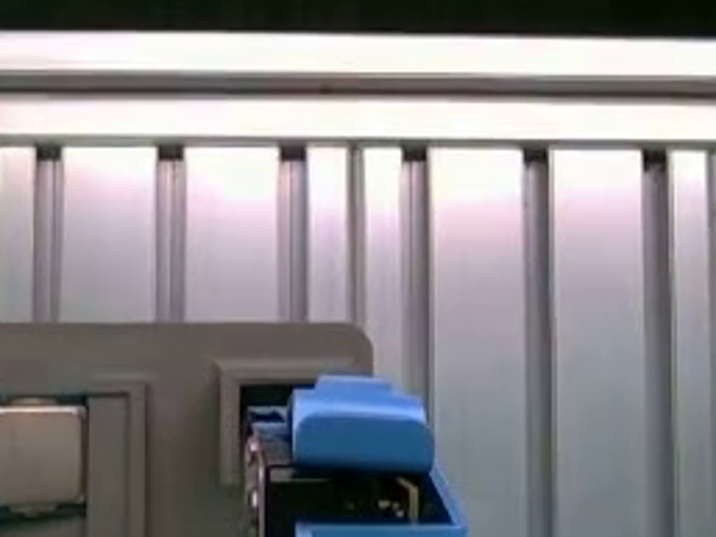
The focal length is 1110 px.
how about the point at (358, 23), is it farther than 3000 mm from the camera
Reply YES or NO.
NO.
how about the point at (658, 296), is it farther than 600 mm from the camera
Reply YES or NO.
NO.
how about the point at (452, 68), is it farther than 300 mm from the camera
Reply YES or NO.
YES.
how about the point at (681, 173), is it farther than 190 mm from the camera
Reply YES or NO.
YES.
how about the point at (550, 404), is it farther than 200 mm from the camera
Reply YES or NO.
YES.
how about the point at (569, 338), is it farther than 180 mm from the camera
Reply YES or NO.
YES.
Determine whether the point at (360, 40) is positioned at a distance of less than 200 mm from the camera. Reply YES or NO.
NO.
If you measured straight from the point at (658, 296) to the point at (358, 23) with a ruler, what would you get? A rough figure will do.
852 mm.
